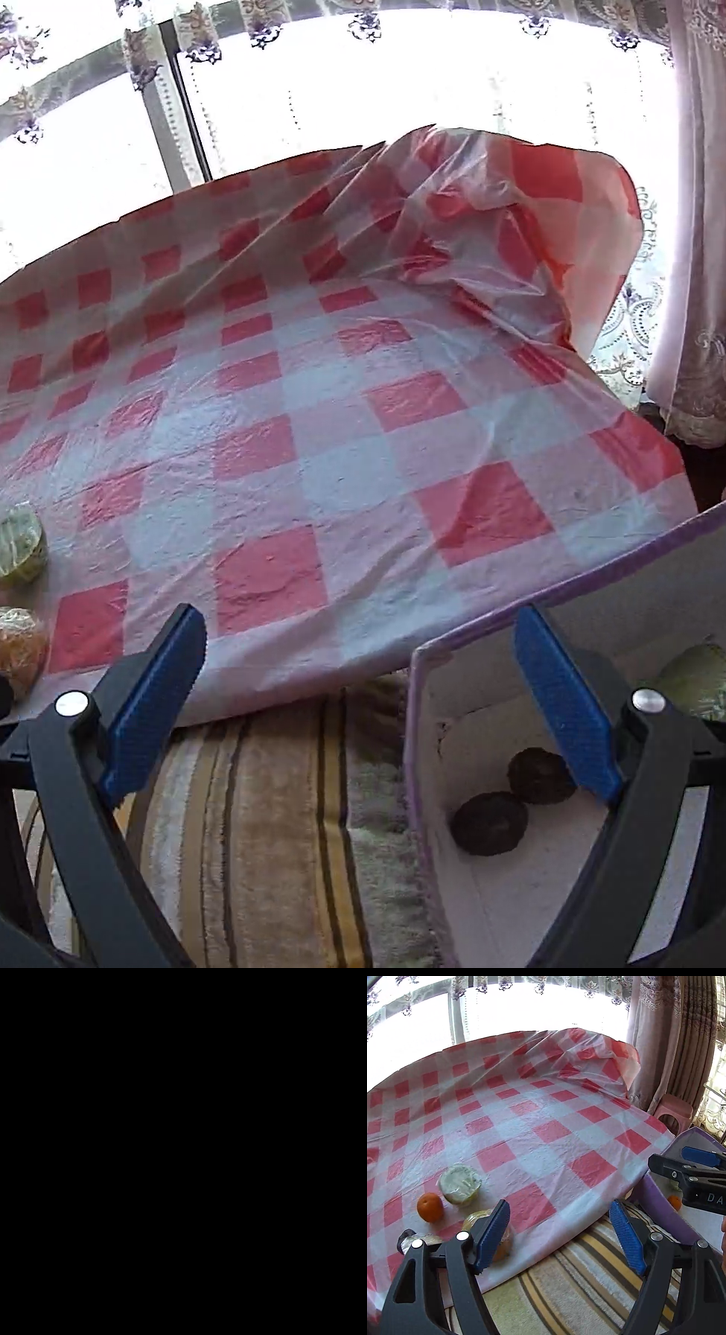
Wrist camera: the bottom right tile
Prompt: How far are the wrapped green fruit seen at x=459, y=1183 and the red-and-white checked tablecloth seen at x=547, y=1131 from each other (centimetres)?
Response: 18.4

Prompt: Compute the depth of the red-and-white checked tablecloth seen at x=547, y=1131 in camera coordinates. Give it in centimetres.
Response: 31.6

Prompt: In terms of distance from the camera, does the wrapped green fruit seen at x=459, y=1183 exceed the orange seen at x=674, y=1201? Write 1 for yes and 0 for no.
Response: 0

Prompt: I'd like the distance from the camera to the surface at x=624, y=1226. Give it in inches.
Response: 3.1

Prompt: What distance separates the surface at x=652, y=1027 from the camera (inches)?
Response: 25.0

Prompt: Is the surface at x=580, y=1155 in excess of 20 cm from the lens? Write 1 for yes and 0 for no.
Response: 1

